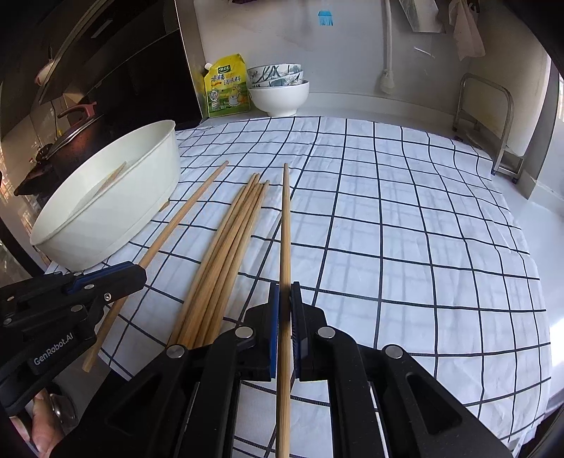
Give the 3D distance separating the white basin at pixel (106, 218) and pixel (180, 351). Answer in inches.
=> 7.1 inches
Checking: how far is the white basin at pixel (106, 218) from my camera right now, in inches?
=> 6.3 inches
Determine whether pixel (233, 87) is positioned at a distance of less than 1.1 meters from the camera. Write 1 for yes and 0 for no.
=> 1
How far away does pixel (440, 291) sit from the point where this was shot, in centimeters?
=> 13.5 centimeters
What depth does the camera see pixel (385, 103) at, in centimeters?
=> 39.9 centimeters
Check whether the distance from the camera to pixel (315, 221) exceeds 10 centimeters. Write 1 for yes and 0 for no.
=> 1
